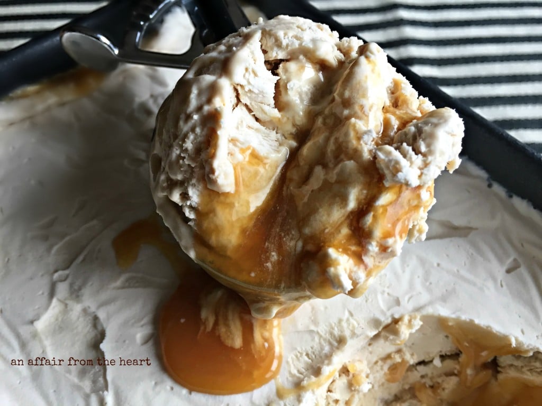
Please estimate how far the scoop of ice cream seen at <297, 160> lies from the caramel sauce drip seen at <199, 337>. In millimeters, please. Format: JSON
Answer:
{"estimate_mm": 53}
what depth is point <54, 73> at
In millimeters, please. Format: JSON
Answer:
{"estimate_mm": 226}
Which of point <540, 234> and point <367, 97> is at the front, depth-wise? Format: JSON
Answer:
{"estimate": "point <367, 97>"}
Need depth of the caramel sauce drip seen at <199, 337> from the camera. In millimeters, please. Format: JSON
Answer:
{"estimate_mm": 194}
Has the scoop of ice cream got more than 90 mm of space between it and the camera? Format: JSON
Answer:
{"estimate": true}
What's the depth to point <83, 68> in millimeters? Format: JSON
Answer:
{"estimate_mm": 229}
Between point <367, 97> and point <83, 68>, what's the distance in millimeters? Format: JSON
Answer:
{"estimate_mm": 99}
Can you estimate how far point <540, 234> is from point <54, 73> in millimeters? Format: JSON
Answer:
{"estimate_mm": 142}
